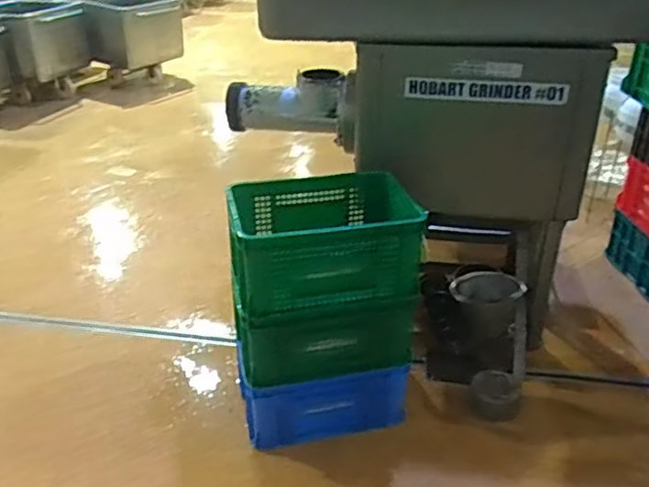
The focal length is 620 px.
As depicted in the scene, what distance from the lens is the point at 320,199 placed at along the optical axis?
6.140 feet

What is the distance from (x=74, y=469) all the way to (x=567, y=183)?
1.67 meters

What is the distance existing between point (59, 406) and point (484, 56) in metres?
1.69

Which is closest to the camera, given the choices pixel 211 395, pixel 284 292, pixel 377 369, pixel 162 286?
pixel 284 292

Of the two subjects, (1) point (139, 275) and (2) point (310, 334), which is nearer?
(2) point (310, 334)

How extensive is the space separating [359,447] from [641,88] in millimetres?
1541

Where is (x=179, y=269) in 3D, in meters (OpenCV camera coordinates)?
(-0.641, 0.115, 2.759)

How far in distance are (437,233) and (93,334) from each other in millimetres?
1328

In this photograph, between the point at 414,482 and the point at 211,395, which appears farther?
the point at 211,395

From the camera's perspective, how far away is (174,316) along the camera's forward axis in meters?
2.41

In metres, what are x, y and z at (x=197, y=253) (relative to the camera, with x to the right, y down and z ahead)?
(-0.582, 0.044, 2.863)

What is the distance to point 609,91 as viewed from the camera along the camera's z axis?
244.2cm

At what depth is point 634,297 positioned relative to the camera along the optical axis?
7.559 ft

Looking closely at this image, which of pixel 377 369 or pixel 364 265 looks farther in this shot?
pixel 377 369

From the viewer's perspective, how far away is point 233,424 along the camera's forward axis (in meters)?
1.96

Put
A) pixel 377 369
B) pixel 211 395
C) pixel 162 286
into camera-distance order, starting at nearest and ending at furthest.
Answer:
1. pixel 377 369
2. pixel 211 395
3. pixel 162 286

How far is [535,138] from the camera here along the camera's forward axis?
1841 mm

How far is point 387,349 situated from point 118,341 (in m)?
1.03

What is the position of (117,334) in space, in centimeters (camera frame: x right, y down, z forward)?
(-75.4, 33.3, 227.9)

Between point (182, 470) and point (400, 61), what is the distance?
133.5 centimetres

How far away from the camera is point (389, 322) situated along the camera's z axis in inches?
70.31

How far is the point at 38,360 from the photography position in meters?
2.18

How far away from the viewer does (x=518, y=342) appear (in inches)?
81.79
